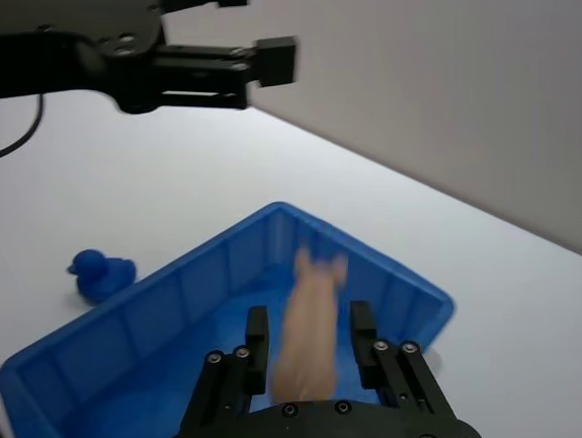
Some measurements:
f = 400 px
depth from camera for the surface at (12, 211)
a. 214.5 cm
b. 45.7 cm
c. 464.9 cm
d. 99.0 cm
b
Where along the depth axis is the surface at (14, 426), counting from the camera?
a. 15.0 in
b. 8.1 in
b
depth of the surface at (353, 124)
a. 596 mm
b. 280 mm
a
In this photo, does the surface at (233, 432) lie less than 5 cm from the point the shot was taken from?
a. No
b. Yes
a
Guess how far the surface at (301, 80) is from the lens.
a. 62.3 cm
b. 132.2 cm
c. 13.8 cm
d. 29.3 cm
a
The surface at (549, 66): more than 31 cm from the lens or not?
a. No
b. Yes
b
